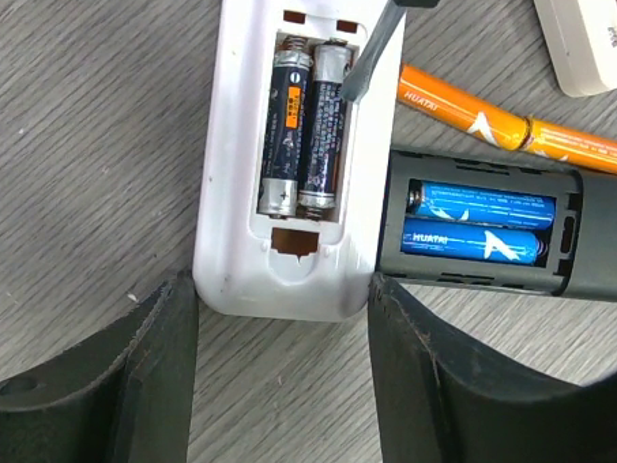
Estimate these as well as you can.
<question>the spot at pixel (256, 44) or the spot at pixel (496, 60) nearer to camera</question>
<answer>The spot at pixel (256, 44)</answer>
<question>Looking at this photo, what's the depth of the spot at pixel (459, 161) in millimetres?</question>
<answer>Roughly 155 millimeters</answer>
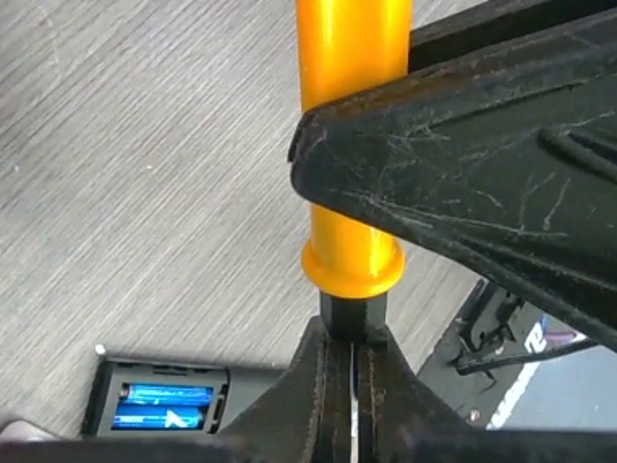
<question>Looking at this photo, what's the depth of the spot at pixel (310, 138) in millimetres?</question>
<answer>Roughly 91 millimeters</answer>
